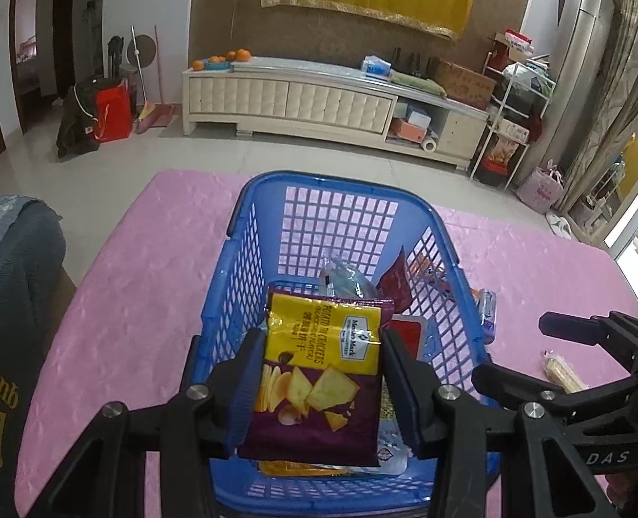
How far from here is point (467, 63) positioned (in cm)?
128.0

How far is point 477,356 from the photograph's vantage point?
16.0 cm

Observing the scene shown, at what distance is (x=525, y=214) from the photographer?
1.376 meters

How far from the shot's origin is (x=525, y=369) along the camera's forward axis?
0.291 metres

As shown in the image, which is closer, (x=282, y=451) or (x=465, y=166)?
(x=282, y=451)

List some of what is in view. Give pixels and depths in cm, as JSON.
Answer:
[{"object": "small pale wafer pack", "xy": [563, 371], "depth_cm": 28.0}, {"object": "blue plastic basket", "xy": [239, 271], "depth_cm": 20.3}]

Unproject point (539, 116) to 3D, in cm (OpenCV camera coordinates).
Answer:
(118.7, -76.9, 116.6)

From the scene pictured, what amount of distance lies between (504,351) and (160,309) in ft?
1.322

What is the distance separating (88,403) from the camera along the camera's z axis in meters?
0.197

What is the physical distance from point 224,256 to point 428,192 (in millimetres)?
1316

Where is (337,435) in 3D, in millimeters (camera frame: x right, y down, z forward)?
(6, 60, 90)

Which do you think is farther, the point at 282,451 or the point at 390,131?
the point at 390,131

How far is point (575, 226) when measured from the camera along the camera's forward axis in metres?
1.350

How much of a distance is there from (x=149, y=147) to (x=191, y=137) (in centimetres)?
23.4

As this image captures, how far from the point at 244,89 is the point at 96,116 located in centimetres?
84.6

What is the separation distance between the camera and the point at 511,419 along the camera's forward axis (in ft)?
0.200

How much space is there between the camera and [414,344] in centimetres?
22.6

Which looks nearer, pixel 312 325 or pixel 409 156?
pixel 312 325
